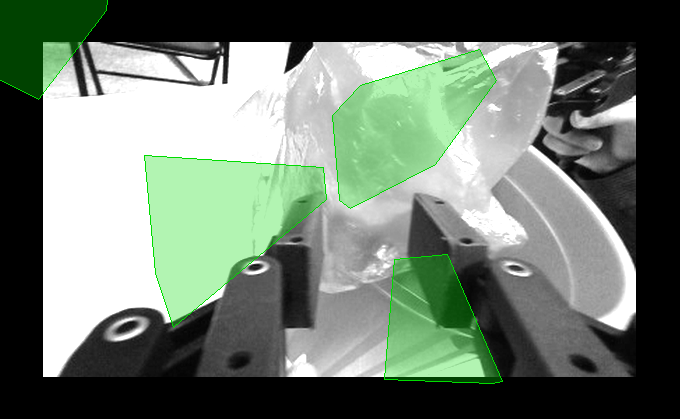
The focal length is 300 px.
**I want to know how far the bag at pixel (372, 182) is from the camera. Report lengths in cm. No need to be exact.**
13

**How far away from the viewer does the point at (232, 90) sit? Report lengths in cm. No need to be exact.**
52

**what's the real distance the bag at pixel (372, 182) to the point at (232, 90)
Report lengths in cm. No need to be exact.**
49

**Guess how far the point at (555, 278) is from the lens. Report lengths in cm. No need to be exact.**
18

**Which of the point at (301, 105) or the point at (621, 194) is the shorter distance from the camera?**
point at (301, 105)

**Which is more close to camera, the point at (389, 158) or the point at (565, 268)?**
point at (389, 158)

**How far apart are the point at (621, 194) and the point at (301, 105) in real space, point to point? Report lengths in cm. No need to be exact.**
38

